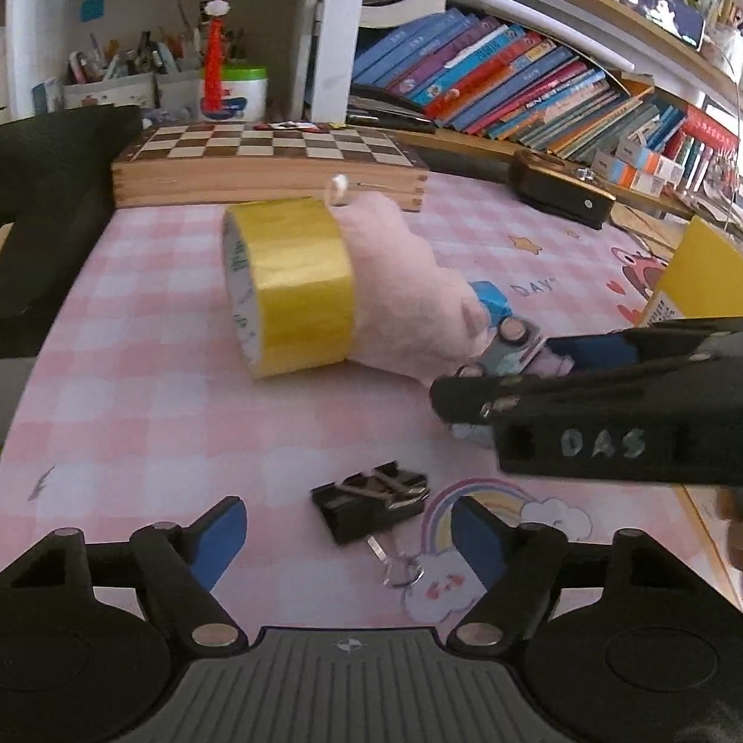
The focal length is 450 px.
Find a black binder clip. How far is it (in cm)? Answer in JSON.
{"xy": [369, 500], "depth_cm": 17.0}
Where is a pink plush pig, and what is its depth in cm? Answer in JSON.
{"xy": [406, 298], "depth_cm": 19.7}
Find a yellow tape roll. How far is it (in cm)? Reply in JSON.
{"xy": [297, 298], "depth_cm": 18.0}
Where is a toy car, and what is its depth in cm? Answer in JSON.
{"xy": [508, 353], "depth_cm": 18.0}
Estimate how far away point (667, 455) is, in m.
0.08
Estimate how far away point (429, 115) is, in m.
0.53
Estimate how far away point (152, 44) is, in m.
0.47
